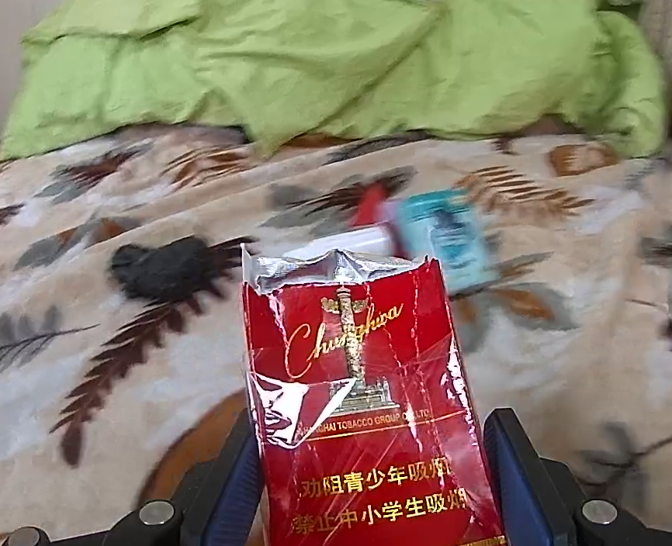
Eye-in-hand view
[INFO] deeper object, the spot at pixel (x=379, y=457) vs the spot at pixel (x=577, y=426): spot at pixel (x=577, y=426)
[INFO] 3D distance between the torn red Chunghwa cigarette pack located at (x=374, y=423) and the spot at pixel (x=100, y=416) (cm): 20.0
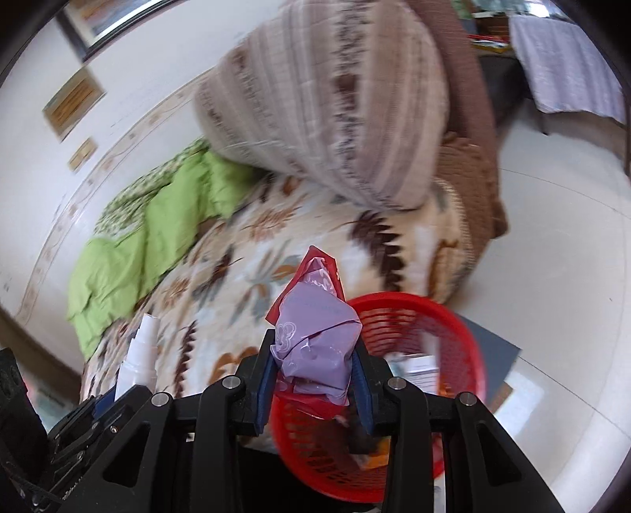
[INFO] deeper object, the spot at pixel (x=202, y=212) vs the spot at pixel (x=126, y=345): spot at pixel (x=202, y=212)
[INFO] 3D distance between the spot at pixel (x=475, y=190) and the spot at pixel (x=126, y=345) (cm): 98.1
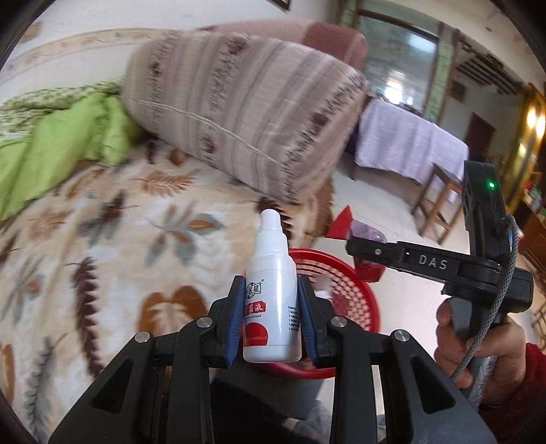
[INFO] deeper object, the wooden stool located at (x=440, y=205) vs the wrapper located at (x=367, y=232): wooden stool
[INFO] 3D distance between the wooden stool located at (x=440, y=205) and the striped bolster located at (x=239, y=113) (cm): 144.9
